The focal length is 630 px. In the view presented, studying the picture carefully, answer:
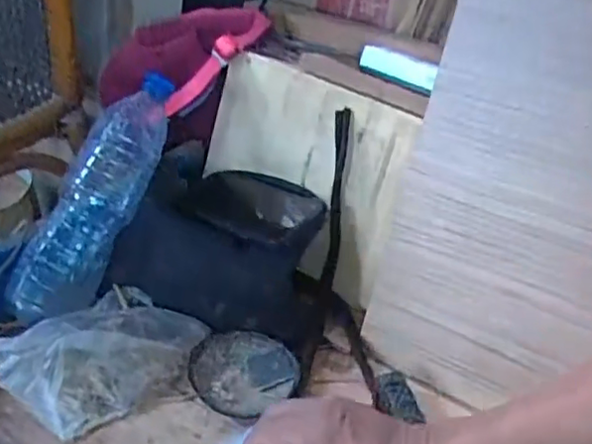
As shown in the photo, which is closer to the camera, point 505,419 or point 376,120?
point 505,419

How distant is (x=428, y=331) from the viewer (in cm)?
60.6

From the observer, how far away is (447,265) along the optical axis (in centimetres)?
58.5

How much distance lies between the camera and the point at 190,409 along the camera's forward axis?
570 millimetres

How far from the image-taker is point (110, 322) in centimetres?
60.1

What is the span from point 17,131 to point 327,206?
379 millimetres

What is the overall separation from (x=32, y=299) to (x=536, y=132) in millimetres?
476

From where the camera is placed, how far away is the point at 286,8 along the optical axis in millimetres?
732

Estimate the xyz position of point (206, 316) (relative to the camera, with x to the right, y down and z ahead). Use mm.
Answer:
(-89, 94, 627)

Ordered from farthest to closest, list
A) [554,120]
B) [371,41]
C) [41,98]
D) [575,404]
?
[41,98] > [371,41] > [554,120] > [575,404]

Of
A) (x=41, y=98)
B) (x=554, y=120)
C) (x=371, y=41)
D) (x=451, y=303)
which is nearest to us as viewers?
(x=554, y=120)

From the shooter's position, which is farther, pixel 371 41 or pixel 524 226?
pixel 371 41

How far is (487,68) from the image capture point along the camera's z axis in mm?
535

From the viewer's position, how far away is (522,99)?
1.739 feet

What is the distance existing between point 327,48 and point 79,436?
465 millimetres

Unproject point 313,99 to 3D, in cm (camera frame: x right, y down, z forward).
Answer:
(1.9, -13.0, 66.7)

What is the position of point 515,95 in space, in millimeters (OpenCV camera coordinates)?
(185, -107, 531)

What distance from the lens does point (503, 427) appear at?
1.219 feet

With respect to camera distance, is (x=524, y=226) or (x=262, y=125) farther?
(x=262, y=125)

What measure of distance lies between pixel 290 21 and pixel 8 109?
1.127 feet

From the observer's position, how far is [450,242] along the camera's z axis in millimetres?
582

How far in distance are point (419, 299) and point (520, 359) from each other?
104 mm

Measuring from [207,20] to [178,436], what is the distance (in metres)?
0.428
